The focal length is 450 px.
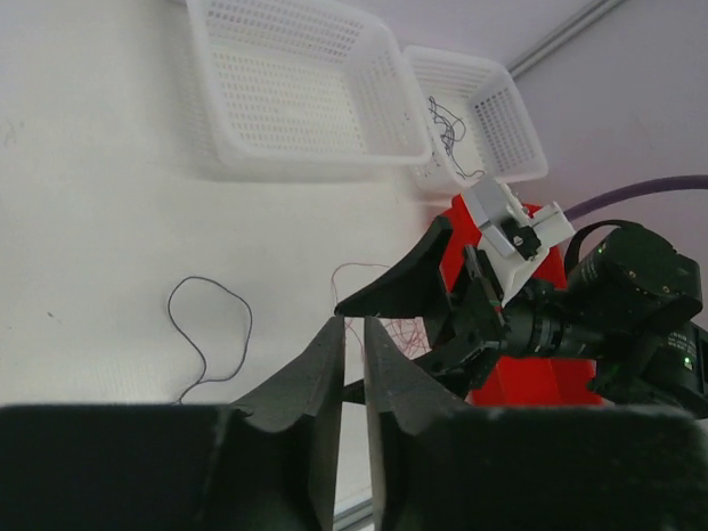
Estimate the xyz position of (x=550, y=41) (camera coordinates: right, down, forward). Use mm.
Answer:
(404, -464, 929)

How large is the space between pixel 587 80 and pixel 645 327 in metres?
0.779

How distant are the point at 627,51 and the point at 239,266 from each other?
0.820 meters

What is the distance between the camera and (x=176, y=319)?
19.78 inches

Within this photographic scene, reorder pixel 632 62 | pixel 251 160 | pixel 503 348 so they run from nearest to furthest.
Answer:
1. pixel 503 348
2. pixel 251 160
3. pixel 632 62

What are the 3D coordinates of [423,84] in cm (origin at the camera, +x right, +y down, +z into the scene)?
(13.4, -36.0, 89.7)

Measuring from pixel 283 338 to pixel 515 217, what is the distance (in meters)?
0.377

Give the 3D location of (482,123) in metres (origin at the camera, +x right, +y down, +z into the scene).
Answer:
(0.291, -0.326, 1.035)

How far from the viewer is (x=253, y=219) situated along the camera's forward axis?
1.977 ft

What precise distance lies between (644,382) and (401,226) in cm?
50.2

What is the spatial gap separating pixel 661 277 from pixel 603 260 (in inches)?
1.37

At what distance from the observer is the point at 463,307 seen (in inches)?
13.01

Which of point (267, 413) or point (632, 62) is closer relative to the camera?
point (267, 413)

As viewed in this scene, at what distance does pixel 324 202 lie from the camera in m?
0.686

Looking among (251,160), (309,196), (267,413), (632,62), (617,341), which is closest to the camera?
(267,413)

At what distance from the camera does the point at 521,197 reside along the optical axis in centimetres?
101.8

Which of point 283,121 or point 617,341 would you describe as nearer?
point 617,341

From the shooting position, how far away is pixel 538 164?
96.1cm

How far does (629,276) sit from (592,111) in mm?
761

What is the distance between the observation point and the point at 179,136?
22.70 inches

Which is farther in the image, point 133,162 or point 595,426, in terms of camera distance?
point 133,162

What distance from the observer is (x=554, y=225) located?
265 millimetres

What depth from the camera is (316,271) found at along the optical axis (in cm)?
63.7
